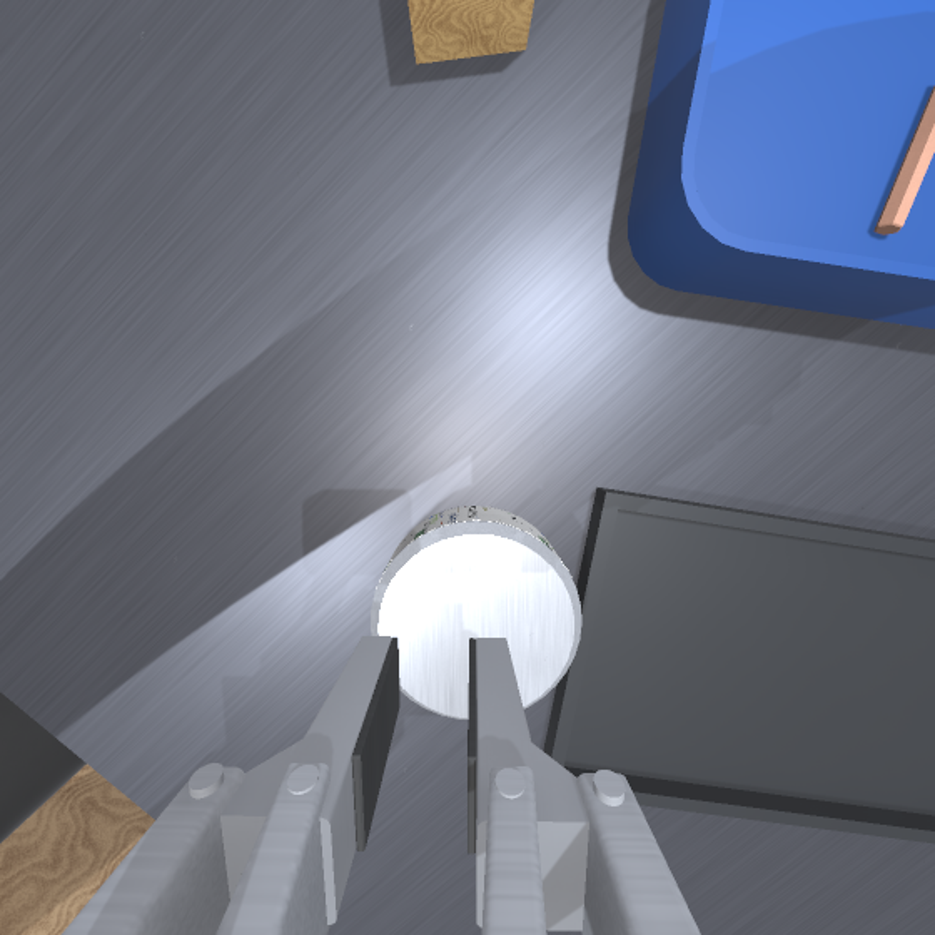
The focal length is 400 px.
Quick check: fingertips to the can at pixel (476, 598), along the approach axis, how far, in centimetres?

4.9 cm

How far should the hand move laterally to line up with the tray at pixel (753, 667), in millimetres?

right by 147 mm

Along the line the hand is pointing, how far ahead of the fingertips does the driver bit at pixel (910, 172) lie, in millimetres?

85 mm

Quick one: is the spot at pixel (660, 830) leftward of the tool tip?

nope

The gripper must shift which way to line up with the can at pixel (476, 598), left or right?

right

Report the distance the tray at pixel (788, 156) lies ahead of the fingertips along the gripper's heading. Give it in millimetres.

92 mm

